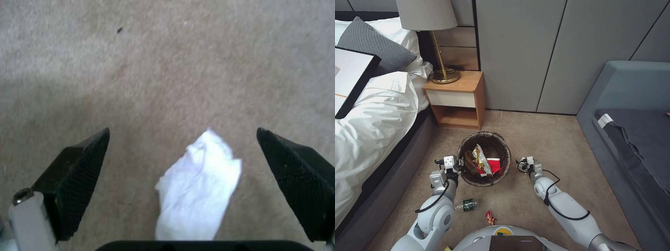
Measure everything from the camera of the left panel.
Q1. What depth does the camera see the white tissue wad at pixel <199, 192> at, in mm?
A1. 162

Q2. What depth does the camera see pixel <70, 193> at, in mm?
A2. 76

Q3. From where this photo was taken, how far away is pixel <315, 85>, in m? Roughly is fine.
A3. 0.24

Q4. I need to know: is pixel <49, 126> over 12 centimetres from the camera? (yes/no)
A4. Yes.

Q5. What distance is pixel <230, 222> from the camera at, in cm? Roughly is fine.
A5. 17

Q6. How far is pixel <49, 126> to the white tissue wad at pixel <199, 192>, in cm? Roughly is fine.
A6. 20

